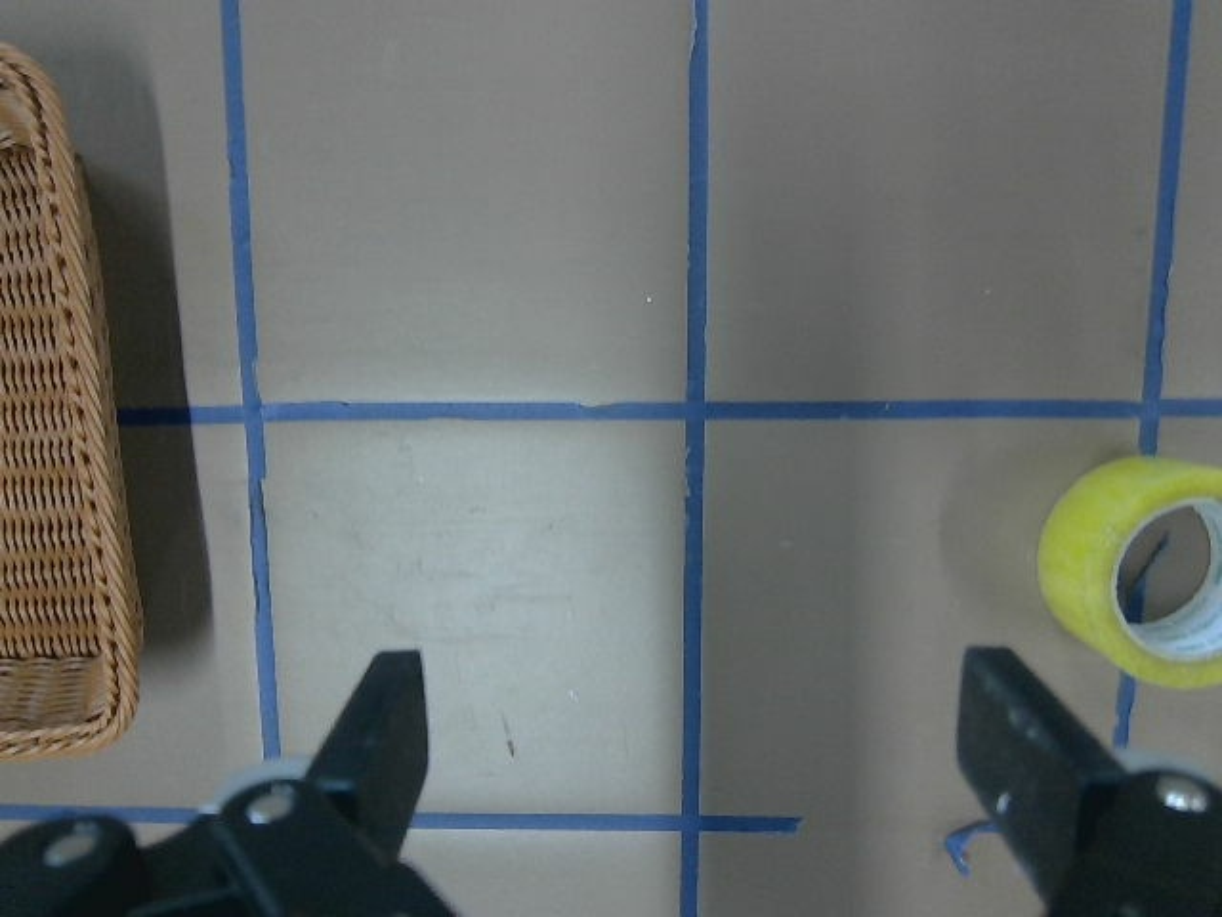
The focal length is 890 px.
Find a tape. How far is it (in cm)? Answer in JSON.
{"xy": [1173, 650], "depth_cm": 44.8}
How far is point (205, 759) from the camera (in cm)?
50.8
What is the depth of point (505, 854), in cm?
51.1
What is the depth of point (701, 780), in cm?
50.2
